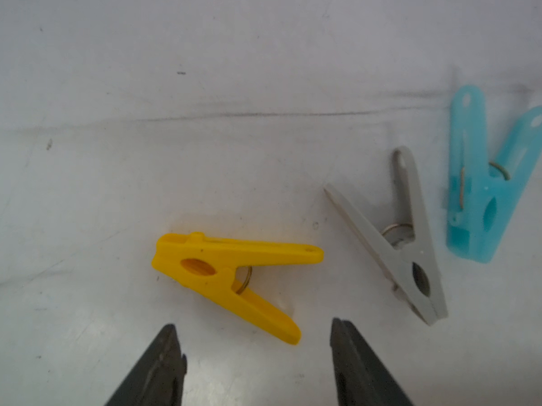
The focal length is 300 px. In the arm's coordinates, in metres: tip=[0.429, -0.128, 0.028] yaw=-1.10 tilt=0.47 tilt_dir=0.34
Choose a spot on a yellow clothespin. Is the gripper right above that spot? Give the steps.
Yellow clothespin: pixel (200, 260)
Going straight down, the gripper lands at: (246, 325)
Offset right in the image: about -0.016 m
Offset up in the image: about 0.020 m
Image right, in the arm's axes = (cos(yaw), sin(yaw)) = (cos(-1.10), sin(-1.10)) = (0.454, -0.891)
Image up, in the arm's axes = (-sin(yaw), cos(yaw)) = (0.891, 0.454)
Move = offset right * image right + offset up * image up = -0.016 * (0.454, -0.891) + 0.020 * (0.891, 0.454) = (0.011, 0.023) m
Target = tip + move = (0.429, -0.128) + (0.011, 0.023) = (0.440, -0.105) m
Distance to move = sqrt(0.011^2 + 0.023^2) = 0.025 m
Lined up (within 0.02 m)? 0.025 >= 0.02, so no
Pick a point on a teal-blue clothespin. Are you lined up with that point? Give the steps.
Teal-blue clothespin: pixel (486, 185)
Going straight down, the gripper lands at: (246, 325)
Offset right in the image: about 0.084 m
Offset up in the image: about 0.042 m
Image right, in the arm's axes = (cos(yaw), sin(yaw)) = (cos(-1.10), sin(-1.10)) = (0.454, -0.891)
Image up, in the arm's axes = (-sin(yaw), cos(yaw)) = (0.891, 0.454)
Move = offset right * image right + offset up * image up = 0.084 * (0.454, -0.891) + 0.042 * (0.891, 0.454) = (0.076, -0.056) m
Target = tip + move = (0.429, -0.128) + (0.076, -0.056) = (0.505, -0.184) m
Distance to move = sqrt(0.076^2 + (-0.056)^2) = 0.094 m
Lined up (within 0.02 m)? 0.094 >= 0.02, so no
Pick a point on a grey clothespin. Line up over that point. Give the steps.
Grey clothespin: pixel (408, 261)
Going straight down, the gripper lands at: (246, 325)
Offset right in the image: about 0.057 m
Offset up in the image: about 0.018 m
Image right, in the arm's axes = (cos(yaw), sin(yaw)) = (cos(-1.10), sin(-1.10)) = (0.454, -0.891)
Image up, in the arm's axes = (-sin(yaw), cos(yaw)) = (0.891, 0.454)
Move = offset right * image right + offset up * image up = 0.057 * (0.454, -0.891) + 0.018 * (0.891, 0.454) = (0.042, -0.043) m
Target = tip + move = (0.429, -0.128) + (0.042, -0.043) = (0.471, -0.171) m
Distance to move = sqrt(0.042^2 + (-0.043)^2) = 0.060 m
Lined up before the move (within 0.02 m)? 0.060 >= 0.02, so no
